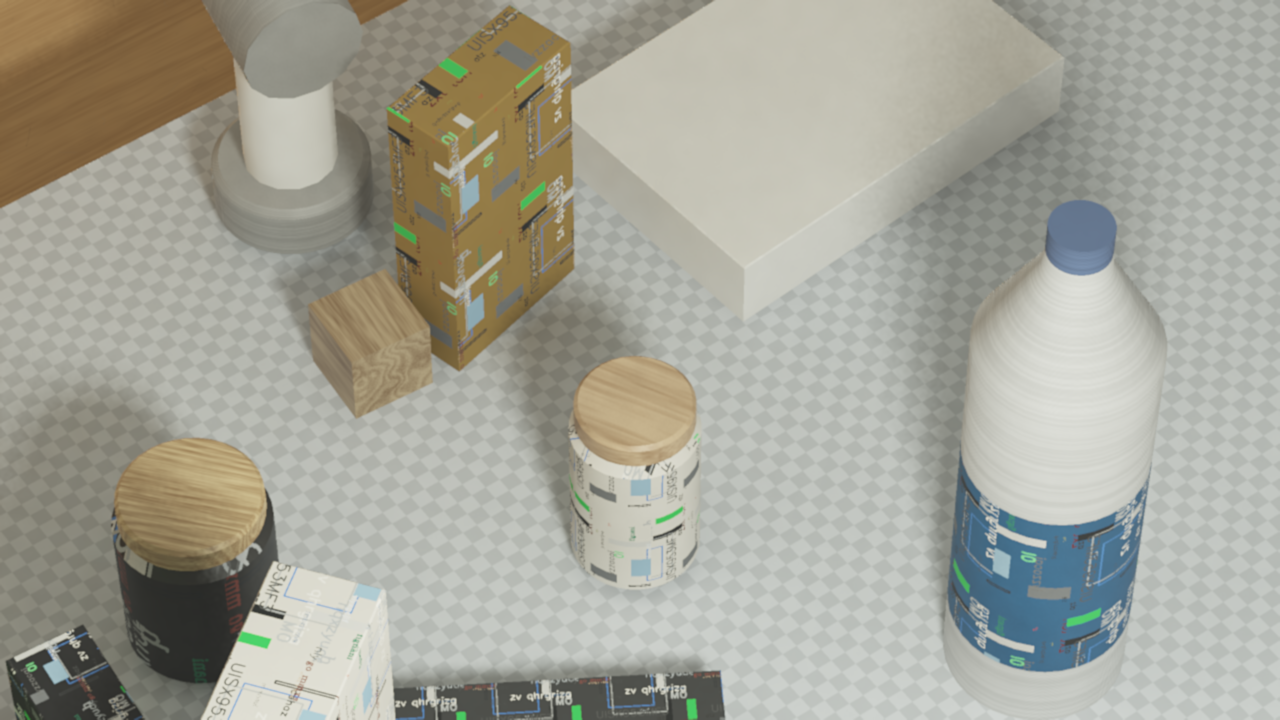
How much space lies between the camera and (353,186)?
231.9 centimetres

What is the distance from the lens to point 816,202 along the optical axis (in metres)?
2.299

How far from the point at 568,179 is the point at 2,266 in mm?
305

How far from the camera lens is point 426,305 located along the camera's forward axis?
7.421 feet

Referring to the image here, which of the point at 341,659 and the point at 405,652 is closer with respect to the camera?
the point at 341,659

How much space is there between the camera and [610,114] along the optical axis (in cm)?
233.8

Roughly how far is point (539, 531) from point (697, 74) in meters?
0.284

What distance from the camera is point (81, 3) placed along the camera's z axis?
102.60 inches

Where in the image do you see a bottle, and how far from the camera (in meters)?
(1053, 475), 1.999 meters

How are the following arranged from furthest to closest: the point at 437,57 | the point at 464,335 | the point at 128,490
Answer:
1. the point at 437,57
2. the point at 464,335
3. the point at 128,490

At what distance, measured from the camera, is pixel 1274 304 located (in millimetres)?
2312

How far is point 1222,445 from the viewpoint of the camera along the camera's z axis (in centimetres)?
225.3

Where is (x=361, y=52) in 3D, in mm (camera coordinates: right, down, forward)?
(-151, -167, 2425)

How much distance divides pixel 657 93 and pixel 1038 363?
444mm

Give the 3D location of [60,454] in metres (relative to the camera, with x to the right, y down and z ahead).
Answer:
(-0.292, 0.048, 2.249)

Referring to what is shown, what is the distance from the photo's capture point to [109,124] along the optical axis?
2.693 m

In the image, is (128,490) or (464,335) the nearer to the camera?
(128,490)

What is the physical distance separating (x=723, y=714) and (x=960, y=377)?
10.61 inches
